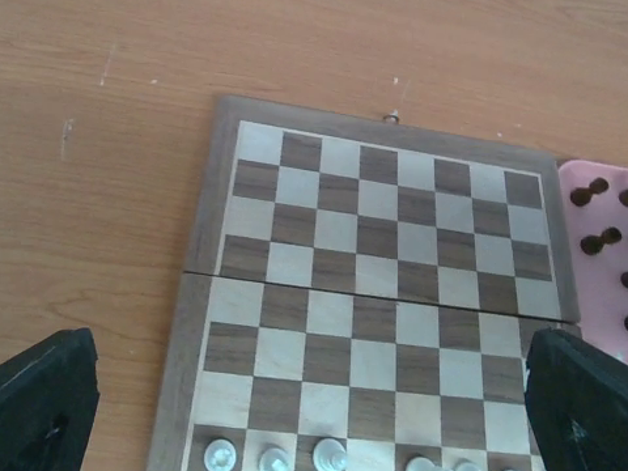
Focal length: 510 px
What's the planar correction from the current tool axis to the white pawn at (330, 454)? A rough figure will do. Reply in plain English.
The gripper is lined up with the white pawn at (330, 454) once it moves 11 millimeters to the right and 200 millimeters down.
How big is the sideways gap from the hand to the pink tray at (606, 301), and which way? A rough figure will do. Reply in plain English.
Compared with the fingertips, the pink tray at (606, 301) sits off to the side by 238 millimeters to the right.
How far should I advance the hand so its fingertips are level with the white pawn at (330, 454)? A rough figure will do. Reply in plain English.
The white pawn at (330, 454) lies ahead of the gripper tips, along the gripper axis, by 131 millimeters.
